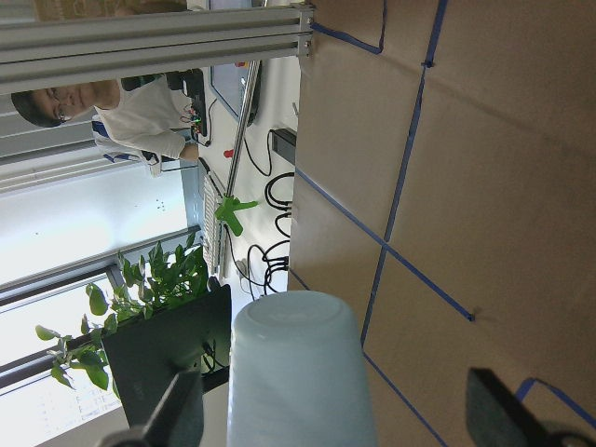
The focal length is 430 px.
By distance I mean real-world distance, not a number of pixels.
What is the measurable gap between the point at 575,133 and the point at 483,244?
15.2 cm

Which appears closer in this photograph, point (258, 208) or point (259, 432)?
point (259, 432)

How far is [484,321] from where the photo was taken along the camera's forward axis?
1.654 feet

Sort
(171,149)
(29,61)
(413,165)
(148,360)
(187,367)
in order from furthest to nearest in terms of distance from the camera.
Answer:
(171,149)
(187,367)
(148,360)
(413,165)
(29,61)

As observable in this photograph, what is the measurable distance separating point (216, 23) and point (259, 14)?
0.198 ft

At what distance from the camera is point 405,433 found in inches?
28.37

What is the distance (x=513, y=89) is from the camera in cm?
39.2

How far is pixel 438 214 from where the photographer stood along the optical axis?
0.514 metres

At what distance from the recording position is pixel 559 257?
404 mm

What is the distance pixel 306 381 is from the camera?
173 mm

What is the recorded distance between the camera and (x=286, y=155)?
87.6cm

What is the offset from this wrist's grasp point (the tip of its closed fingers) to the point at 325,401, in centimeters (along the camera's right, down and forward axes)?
(-0.2, 1.4, 1.3)

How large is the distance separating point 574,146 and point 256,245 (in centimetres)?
92.7

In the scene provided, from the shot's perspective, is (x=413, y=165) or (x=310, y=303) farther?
(x=413, y=165)

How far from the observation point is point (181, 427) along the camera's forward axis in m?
0.121

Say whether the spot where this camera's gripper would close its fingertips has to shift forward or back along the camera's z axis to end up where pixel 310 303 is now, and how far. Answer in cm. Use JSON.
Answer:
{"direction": "forward", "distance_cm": 4.0}

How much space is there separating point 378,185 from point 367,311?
0.751 feet

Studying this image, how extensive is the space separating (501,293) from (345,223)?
0.270 m

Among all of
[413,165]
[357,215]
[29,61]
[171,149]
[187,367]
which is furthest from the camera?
[171,149]

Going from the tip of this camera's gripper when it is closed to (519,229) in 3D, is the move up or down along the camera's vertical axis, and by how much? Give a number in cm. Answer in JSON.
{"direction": "up", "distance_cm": 5.2}

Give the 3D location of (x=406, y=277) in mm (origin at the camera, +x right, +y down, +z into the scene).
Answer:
(147, 74, 597)

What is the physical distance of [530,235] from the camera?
42.2cm

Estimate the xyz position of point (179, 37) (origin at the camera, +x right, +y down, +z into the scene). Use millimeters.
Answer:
(-141, -217, 506)

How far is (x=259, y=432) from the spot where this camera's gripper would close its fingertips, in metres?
0.041

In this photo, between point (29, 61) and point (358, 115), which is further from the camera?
point (358, 115)

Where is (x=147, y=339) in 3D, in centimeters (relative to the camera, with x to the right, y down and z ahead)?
(-35.4, 26.9, 100.6)

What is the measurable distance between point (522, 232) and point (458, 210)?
0.076m
